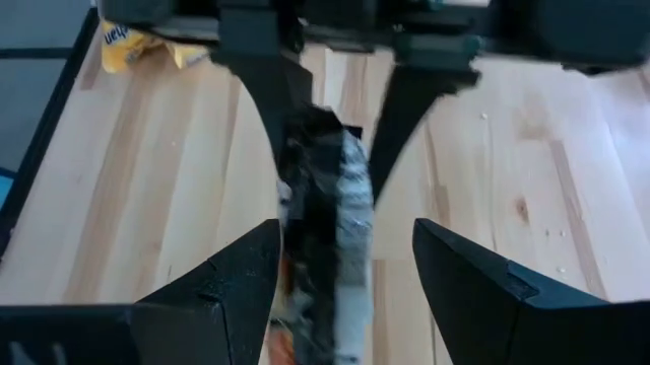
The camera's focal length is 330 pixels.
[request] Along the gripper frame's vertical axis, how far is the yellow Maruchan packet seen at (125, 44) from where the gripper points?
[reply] Up by 2.8 in.
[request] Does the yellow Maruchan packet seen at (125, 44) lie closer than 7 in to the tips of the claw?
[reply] Nope.
